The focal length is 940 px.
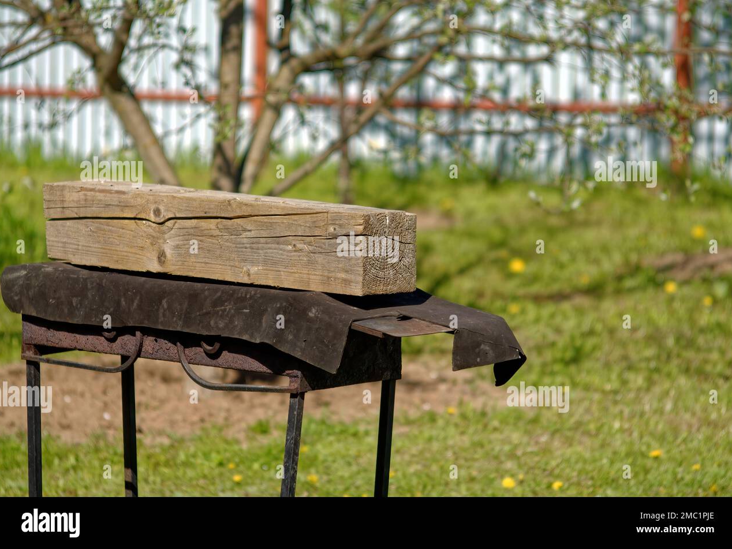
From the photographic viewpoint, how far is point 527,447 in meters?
5.05

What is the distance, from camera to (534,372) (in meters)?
5.92

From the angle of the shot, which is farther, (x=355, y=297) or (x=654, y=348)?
(x=654, y=348)

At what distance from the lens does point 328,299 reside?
2842 millimetres

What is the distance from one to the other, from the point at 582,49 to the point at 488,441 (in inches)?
96.3

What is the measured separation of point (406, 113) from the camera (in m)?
9.55

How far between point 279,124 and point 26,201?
2829mm

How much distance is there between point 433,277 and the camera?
7.32 m

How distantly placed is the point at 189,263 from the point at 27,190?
226 inches

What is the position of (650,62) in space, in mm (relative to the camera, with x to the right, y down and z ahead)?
(2758, -2057, 9050)

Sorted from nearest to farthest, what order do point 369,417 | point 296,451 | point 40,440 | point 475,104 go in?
1. point 296,451
2. point 40,440
3. point 369,417
4. point 475,104

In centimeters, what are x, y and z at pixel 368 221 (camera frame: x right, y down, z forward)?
(1, -16, 279)

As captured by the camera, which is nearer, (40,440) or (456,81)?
(40,440)

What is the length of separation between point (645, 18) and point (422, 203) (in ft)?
9.49

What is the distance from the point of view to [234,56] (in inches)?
221

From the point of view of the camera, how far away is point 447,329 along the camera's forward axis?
292 centimetres

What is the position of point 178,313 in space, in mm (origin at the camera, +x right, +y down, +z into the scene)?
(-600, 126, 2997)

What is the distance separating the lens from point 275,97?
18.7 feet

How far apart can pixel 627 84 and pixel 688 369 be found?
404 cm

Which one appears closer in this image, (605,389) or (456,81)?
(605,389)

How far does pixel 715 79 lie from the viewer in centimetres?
846

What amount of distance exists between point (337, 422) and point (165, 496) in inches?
51.0

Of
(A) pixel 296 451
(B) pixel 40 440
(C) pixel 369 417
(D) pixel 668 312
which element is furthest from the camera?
(D) pixel 668 312
